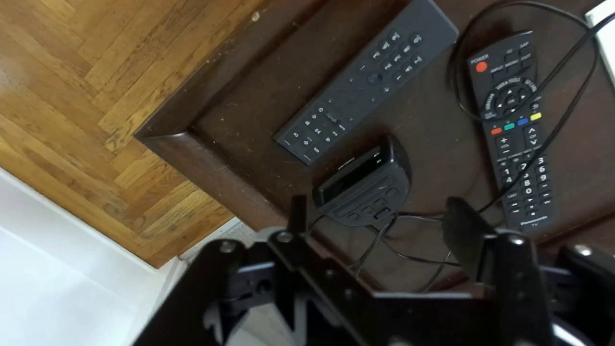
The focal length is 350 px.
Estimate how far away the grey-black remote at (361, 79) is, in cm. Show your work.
Actual span: about 4.4 cm
Edge pixels: (348, 64), (381, 102)
Span in pixels = sqrt((381 - 348)^2 + (102 - 64)^2) = 50 px
Distance from the camera = focal length * actual span / span in pixels = 350 * 4.4 / 50 = 30.8 cm
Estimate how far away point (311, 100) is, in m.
0.311
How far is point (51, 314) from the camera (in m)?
1.158
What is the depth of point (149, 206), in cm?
134.7
